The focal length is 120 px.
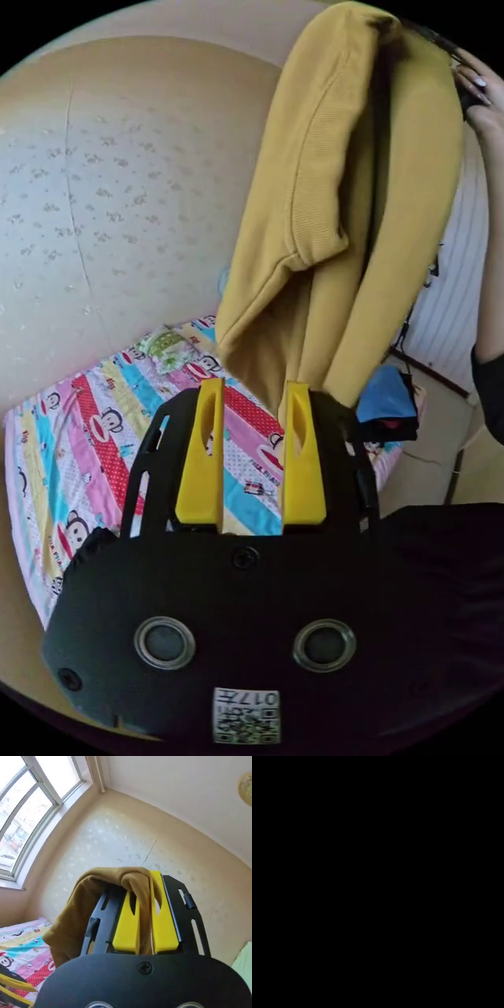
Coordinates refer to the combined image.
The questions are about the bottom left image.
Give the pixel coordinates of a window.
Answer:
(5,791)

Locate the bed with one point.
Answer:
(14, 939)

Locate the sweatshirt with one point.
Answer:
(80, 913)

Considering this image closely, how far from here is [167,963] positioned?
4.6cm

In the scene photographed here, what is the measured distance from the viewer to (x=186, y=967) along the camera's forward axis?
0.043m

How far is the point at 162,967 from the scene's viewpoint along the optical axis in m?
0.045

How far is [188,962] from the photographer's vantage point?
45mm
